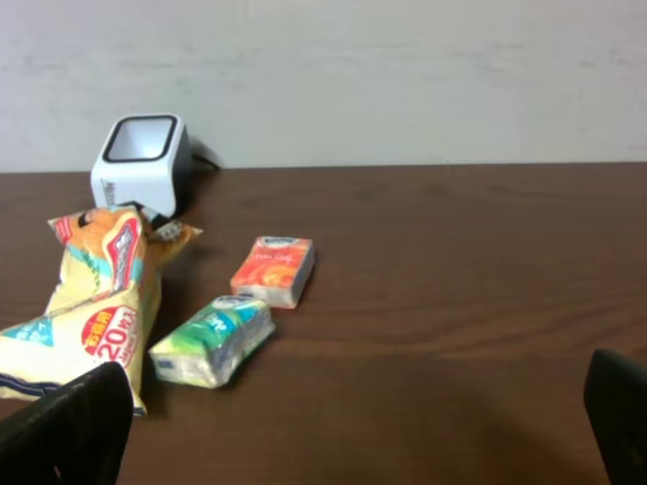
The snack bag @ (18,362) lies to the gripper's left.
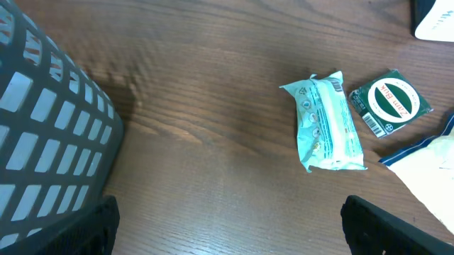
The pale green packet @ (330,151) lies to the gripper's right.
